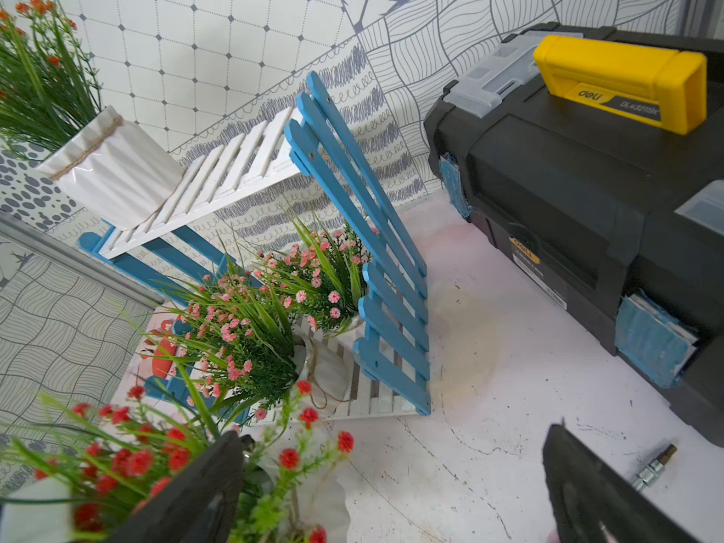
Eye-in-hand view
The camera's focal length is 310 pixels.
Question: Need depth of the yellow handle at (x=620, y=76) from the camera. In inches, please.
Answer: 8.5 inches

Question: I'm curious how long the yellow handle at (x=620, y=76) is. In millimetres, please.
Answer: 119 millimetres

